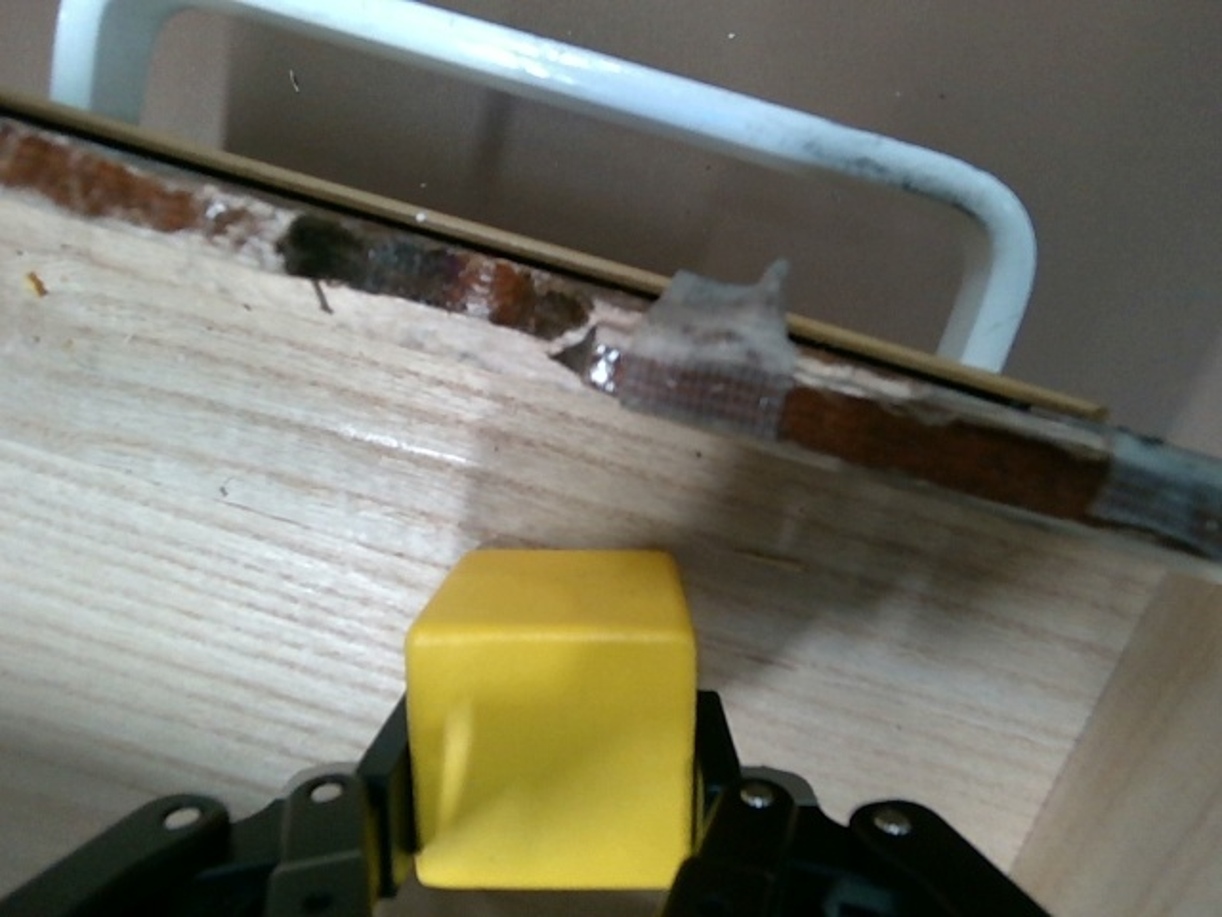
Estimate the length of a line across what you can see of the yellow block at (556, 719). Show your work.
Physical size ≈ 4.8 cm
Endpoints: (409, 719), (694, 719)
Size in the image = 694 - 409 = 285 px
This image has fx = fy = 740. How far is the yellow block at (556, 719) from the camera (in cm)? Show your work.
Distance = focal length × physical size / size in the image = 740 × 4.8 / 285 = 12.5 cm
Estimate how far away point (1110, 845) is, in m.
0.17
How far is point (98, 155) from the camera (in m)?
0.09
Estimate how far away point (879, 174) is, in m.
0.12
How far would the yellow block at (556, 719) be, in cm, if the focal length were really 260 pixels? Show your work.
Distance = focal length × physical size / size in the image = 260 × 4.8 / 285 = 4.4 cm
